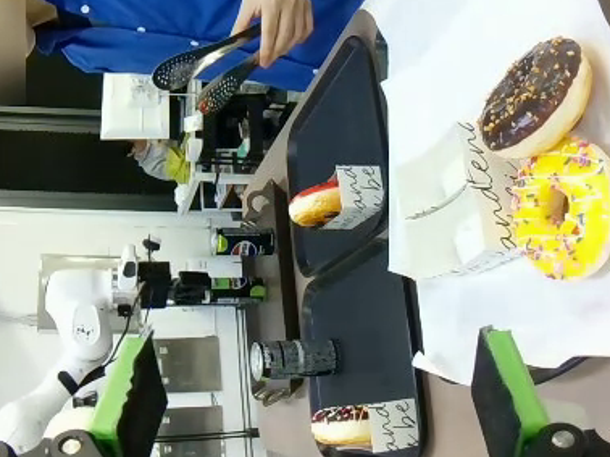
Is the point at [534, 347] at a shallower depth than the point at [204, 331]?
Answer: Yes.
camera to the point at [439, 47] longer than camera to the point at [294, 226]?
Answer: No.
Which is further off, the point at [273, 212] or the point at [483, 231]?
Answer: point at [273, 212]
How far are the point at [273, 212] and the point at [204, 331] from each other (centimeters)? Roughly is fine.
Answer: 157
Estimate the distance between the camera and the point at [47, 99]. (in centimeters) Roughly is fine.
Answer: 334
